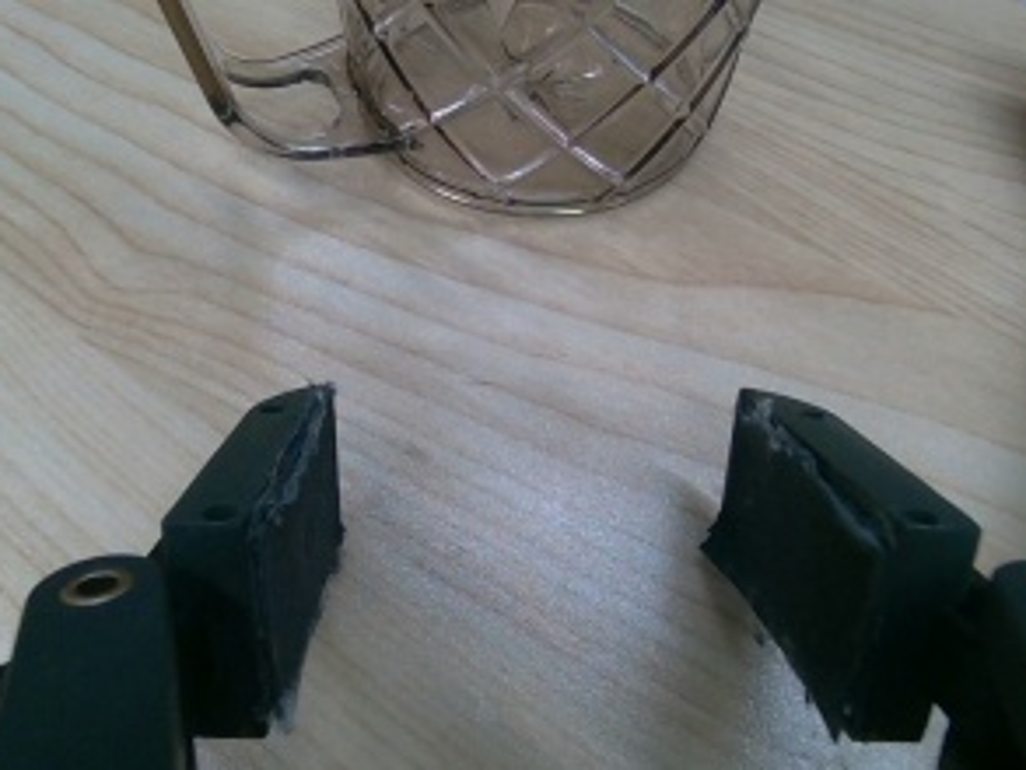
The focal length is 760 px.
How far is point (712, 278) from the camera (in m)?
0.131
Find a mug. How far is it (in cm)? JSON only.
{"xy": [537, 99], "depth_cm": 11.4}
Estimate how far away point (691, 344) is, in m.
0.124
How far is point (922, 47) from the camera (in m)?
0.163
